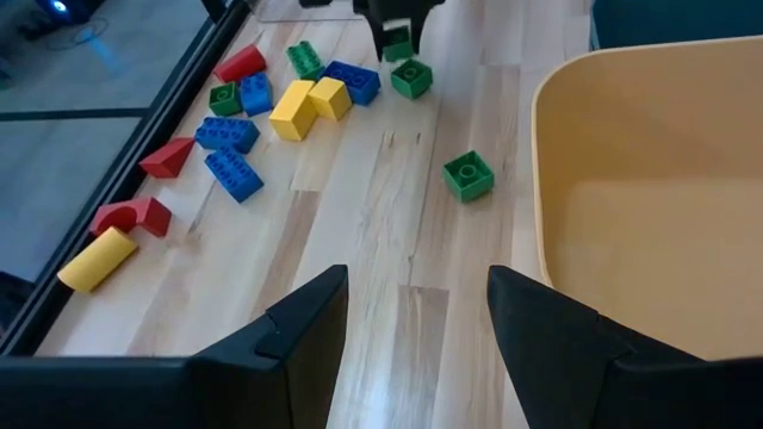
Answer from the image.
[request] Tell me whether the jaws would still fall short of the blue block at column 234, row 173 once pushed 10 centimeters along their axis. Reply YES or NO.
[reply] YES
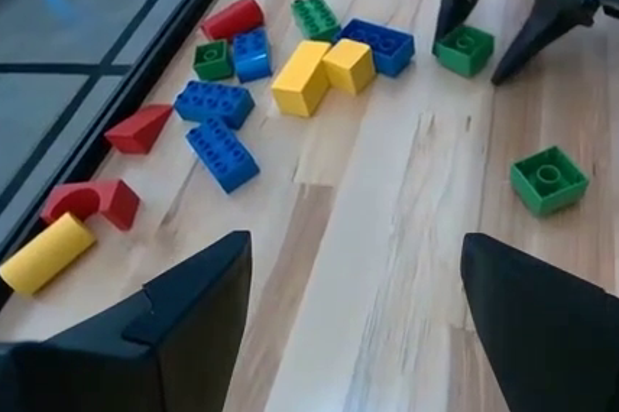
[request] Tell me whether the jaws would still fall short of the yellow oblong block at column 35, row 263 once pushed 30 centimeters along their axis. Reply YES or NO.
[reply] NO
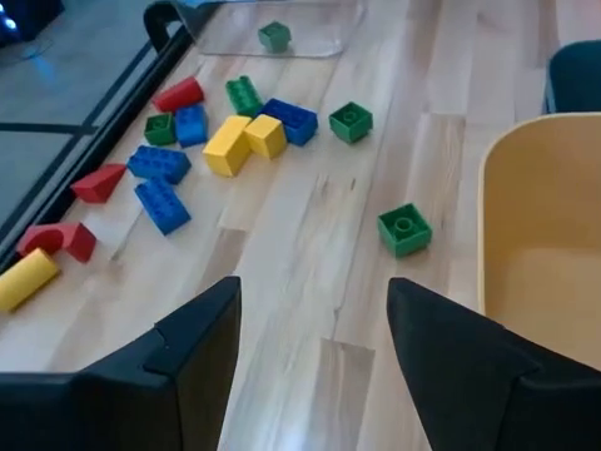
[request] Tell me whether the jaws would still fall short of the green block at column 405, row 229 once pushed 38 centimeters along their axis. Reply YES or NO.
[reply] NO
